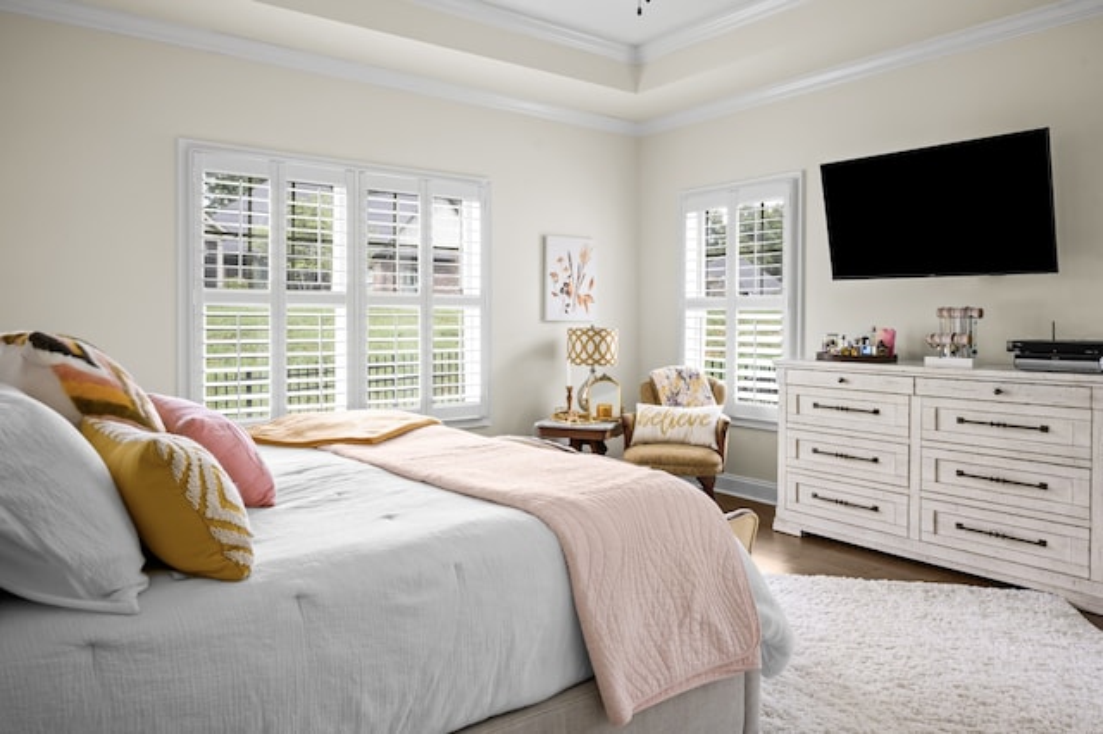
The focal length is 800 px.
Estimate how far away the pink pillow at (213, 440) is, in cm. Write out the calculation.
Edges: (155, 393), (273, 505)
Real span ≈ 42.5 cm
Span in pixels = sqrt((273 - 155)^2 + (505 - 393)^2) = 163 px
Distance = focal length * real span / span in pixels = 800 * 42.5 / 163 = 208.6 cm
